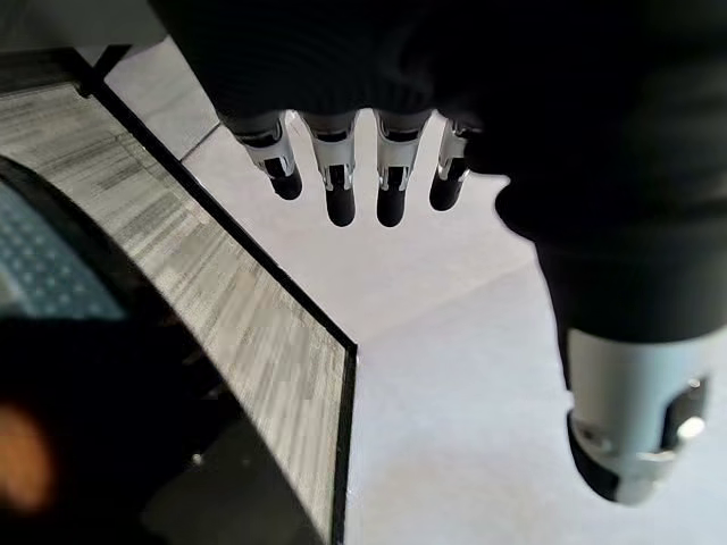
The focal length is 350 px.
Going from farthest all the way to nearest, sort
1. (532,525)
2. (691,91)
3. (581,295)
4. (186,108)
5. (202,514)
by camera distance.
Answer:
1. (186,108)
2. (532,525)
3. (202,514)
4. (581,295)
5. (691,91)

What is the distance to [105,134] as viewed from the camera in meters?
0.758

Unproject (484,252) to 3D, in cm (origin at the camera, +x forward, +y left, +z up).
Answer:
(96.7, -30.9, 11.2)

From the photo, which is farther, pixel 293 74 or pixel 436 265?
pixel 436 265

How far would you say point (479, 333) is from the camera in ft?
3.265

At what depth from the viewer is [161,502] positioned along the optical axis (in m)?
0.139

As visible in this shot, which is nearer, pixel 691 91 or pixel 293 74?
pixel 691 91

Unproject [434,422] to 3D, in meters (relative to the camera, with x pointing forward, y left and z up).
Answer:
(0.852, -0.152, -0.312)

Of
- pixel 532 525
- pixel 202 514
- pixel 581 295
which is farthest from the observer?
pixel 532 525

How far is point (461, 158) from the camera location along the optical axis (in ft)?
0.560

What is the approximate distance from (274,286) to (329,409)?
15.84 inches

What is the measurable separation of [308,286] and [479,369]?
1.779 feet

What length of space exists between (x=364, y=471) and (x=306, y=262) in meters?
0.571

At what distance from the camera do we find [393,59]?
0.261ft

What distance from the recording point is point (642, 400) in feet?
0.304

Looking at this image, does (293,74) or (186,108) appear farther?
(186,108)

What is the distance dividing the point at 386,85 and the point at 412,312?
40.24 inches

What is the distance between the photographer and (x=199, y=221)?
903 mm

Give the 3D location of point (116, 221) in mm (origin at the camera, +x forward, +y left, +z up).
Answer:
(709, 510, 144)

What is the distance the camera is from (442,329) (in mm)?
1067

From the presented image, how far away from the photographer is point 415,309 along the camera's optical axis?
108.8 centimetres

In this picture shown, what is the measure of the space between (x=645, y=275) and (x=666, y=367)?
0.089 ft

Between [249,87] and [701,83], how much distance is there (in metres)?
0.099
